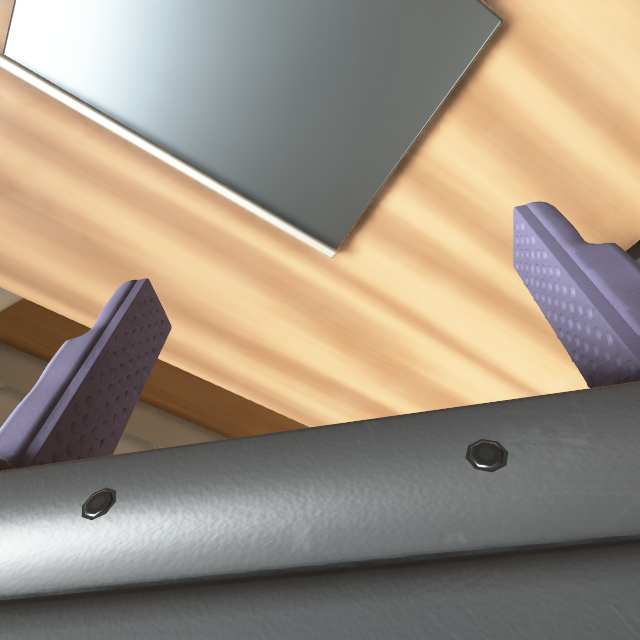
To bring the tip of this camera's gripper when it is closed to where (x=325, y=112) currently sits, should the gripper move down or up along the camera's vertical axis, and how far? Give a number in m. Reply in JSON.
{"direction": "up", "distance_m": 0.115}

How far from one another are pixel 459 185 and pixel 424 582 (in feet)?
1.08

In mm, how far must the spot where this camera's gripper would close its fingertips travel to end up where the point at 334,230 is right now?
206

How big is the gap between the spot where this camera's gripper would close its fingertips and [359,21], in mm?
200

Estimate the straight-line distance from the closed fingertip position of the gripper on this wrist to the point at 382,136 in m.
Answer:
0.20

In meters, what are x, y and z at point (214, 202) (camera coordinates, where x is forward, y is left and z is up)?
(0.353, 0.076, 0.085)

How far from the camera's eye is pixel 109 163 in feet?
1.11

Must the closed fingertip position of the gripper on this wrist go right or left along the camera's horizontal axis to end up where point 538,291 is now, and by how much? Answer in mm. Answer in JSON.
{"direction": "right", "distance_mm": 55}

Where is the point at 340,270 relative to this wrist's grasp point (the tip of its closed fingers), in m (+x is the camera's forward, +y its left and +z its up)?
(0.231, -0.014, 0.024)

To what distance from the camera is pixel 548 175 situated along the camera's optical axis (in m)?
0.34

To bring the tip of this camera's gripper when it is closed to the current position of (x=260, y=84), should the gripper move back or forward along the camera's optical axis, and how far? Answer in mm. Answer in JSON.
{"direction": "forward", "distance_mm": 145}

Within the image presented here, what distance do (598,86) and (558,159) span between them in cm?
4.7

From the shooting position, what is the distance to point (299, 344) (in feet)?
1.40

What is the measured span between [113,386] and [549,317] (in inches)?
4.38

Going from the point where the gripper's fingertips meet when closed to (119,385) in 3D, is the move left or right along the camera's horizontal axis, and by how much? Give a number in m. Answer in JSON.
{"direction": "left", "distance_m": 0.055}

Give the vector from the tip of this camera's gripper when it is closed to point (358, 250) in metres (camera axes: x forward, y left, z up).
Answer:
(0.220, -0.027, 0.038)

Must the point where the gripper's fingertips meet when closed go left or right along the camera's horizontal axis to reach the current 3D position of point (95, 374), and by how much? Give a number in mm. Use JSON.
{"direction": "left", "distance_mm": 57}

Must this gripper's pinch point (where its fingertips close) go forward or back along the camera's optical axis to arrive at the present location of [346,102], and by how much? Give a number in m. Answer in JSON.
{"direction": "forward", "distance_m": 0.150}

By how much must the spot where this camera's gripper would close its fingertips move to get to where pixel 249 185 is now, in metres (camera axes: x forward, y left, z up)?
(0.182, 0.051, 0.077)

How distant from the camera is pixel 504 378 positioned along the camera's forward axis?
1.454 feet
